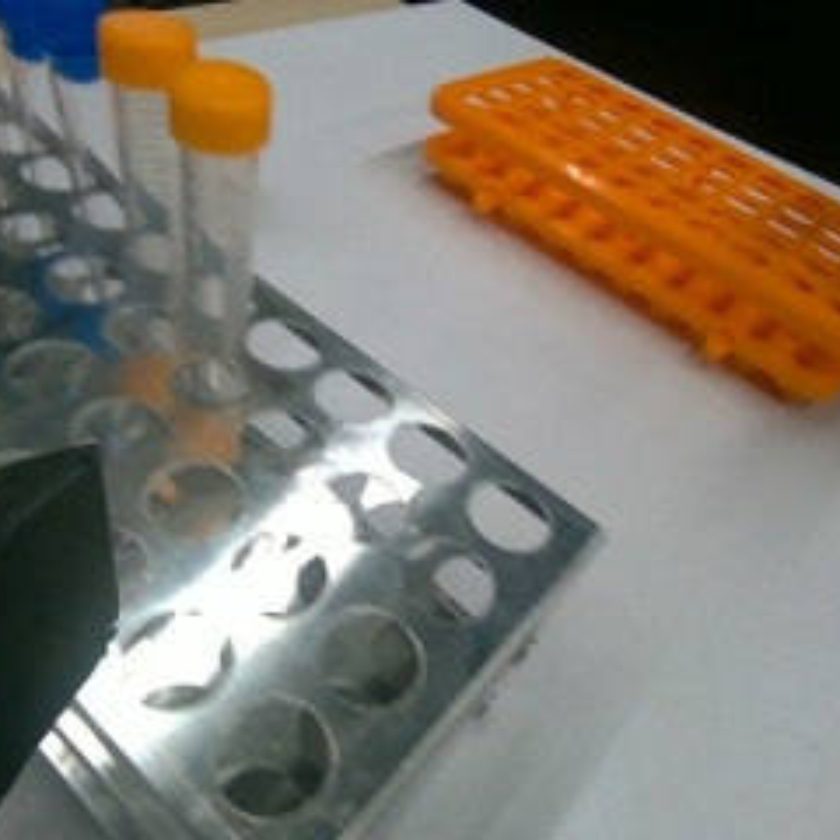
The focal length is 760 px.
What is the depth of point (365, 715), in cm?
12.6
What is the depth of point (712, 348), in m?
0.34
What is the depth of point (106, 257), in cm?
19.6
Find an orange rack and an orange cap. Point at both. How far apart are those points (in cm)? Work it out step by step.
Orange rack: pixel (726, 246), depth ≈ 33.0 cm
Orange cap: pixel (148, 40), depth ≈ 15.4 cm
Gap across the image ≈ 19.2 cm
Depth gap = 33.0 - 15.4 = 17.6 cm
Straight-line distance = sqrt(gap across the image^2 + depth gap^2) = sqrt(19.2^2 + 17.6^2) = 26.0 cm
